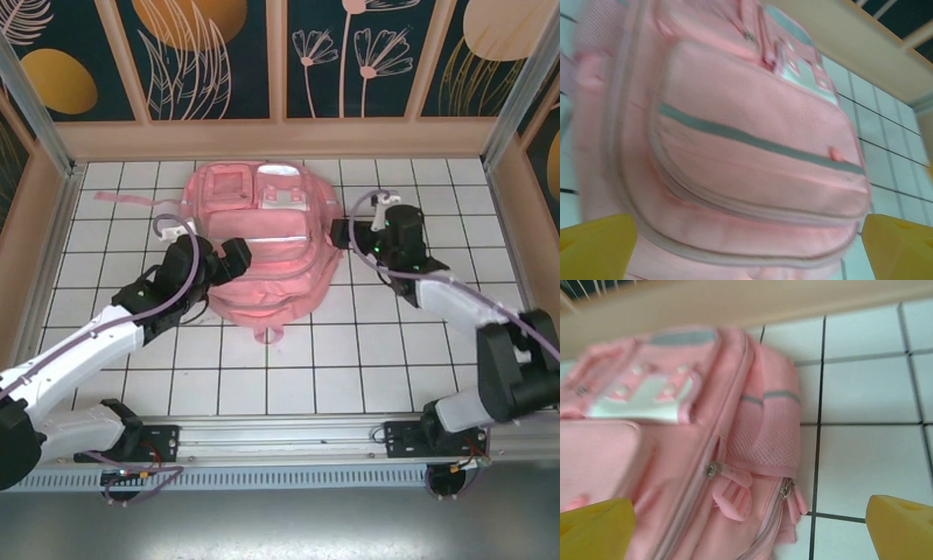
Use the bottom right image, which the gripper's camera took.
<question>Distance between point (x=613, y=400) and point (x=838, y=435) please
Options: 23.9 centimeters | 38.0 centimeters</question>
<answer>23.9 centimeters</answer>
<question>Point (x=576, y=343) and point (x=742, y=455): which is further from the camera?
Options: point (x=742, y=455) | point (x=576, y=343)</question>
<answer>point (x=576, y=343)</answer>
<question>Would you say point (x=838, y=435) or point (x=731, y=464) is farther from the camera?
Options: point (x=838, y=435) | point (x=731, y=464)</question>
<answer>point (x=838, y=435)</answer>
